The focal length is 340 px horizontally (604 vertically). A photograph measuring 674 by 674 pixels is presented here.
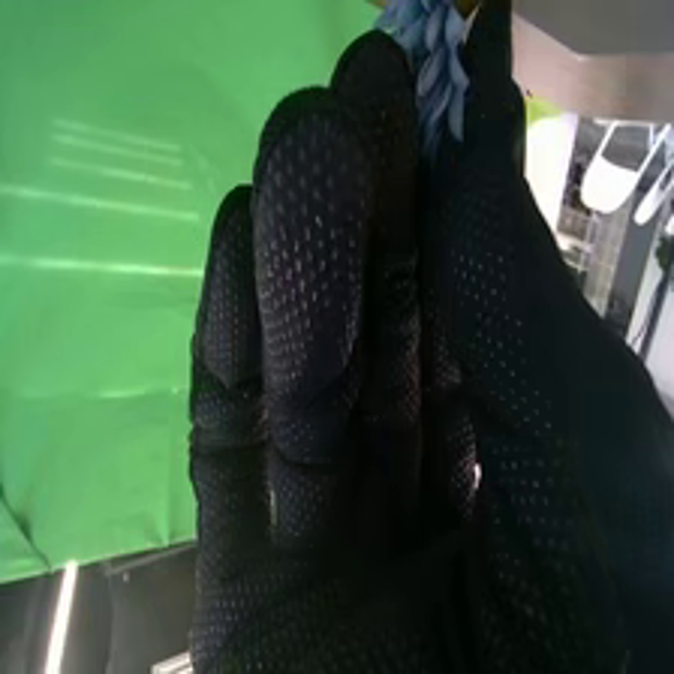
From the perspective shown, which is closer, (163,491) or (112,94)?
(112,94)

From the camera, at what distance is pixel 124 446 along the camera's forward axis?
106.5 cm

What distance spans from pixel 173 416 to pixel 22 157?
544 millimetres

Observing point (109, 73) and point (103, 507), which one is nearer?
point (109, 73)

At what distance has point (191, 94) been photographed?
88.4cm

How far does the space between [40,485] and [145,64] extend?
0.77 m

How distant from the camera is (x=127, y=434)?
1.06 meters

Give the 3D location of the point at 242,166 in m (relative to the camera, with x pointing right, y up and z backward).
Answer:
(-0.289, 0.278, -1.001)

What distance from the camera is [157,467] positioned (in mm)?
1126

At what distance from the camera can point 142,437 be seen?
108.1 centimetres

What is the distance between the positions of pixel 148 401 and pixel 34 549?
422 millimetres

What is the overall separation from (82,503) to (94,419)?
0.603 ft

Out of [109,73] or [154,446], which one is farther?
[154,446]

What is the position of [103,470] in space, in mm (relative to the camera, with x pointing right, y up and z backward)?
(-744, -242, -1061)

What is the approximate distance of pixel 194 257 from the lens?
1.01 metres

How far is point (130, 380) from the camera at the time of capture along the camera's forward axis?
3.330ft

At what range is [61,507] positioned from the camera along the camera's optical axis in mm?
1038
